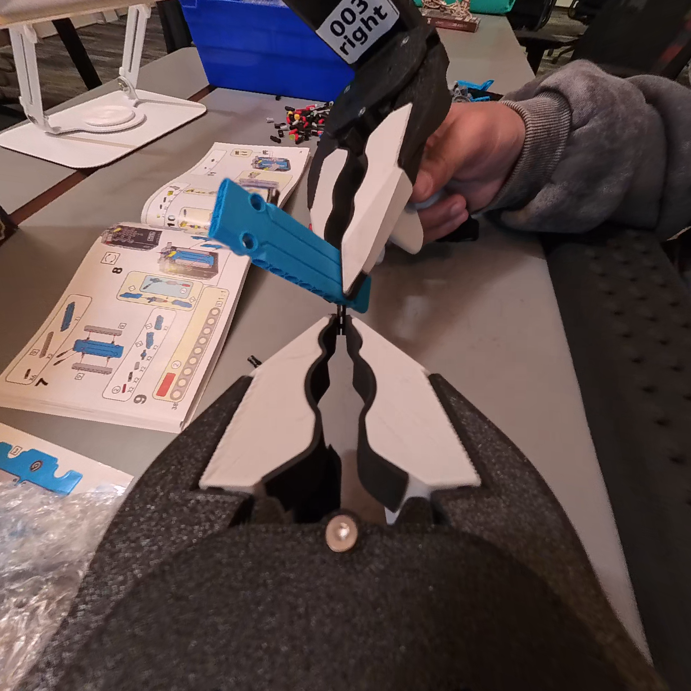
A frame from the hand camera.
**Question:** Depth reading at the grey table near <467, 355>?
**Answer:** approximately 214 millimetres

**Question:** What is the distance between the camera and the open instruction booklet near <123, 336>?
**Answer:** approximately 204 millimetres

**Question:** Depth check: is the blue bin near <269, 48> in front of the spot at pixel <361, 111> from the camera's point of view?
**Answer:** nope

**Question:** How far is the open instruction booklet near <123, 336> away from the blue panel near <276, 239>?
**Answer:** approximately 160 millimetres

**Question:** Estimate the distance from the camera to the white stand near <101, 119>.
**Answer:** approximately 385 millimetres

**Question:** distance from camera to the spot at pixel <601, 443>?
**Answer:** approximately 177 millimetres

**Question:** Which is nearer in depth, the spot at pixel <344, 385> or the blue panel near <276, 239>?
**Answer:** the blue panel near <276, 239>

